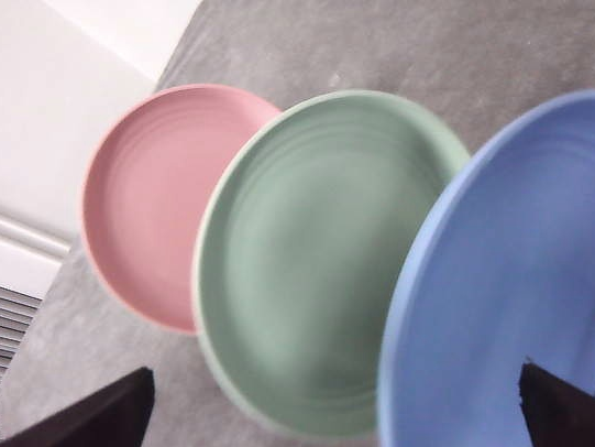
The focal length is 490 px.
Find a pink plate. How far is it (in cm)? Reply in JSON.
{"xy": [164, 198], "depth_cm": 40.6}
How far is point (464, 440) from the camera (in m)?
0.20
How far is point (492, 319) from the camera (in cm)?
20.1
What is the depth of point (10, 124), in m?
1.29
